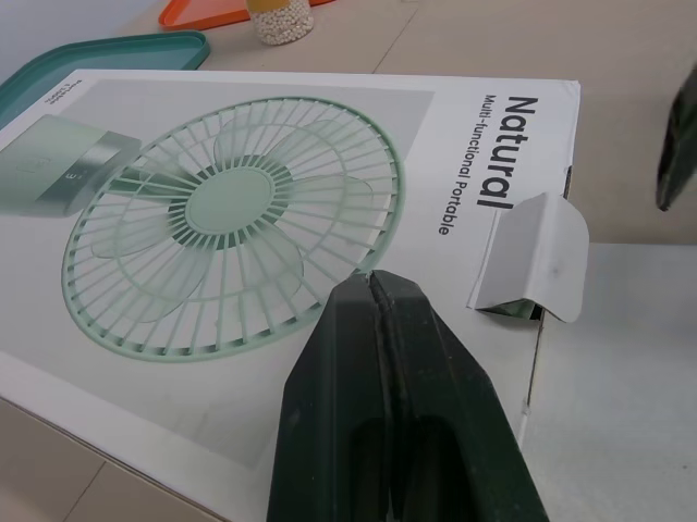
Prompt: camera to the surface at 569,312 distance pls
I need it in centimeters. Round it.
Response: Approx. 9 centimeters.

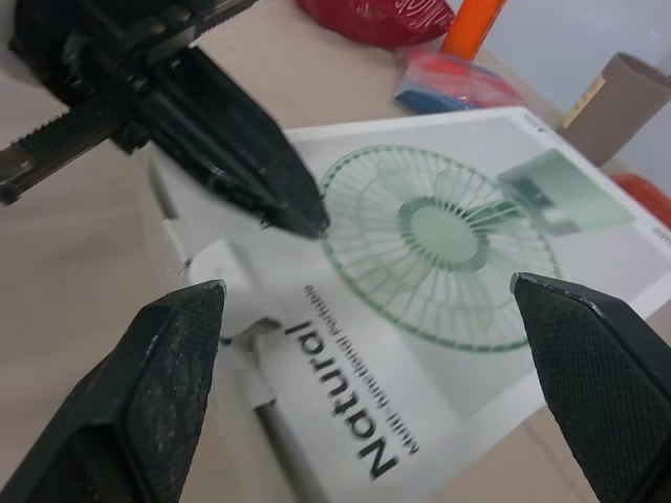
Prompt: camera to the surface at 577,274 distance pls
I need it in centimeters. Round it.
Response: Approx. 19 centimeters.

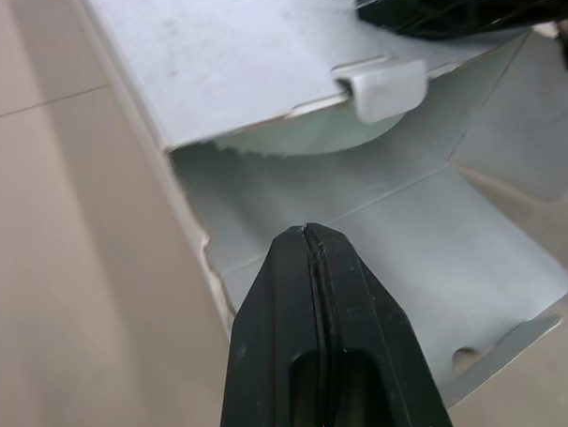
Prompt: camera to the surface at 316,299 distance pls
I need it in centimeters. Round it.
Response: Approx. 6 centimeters.

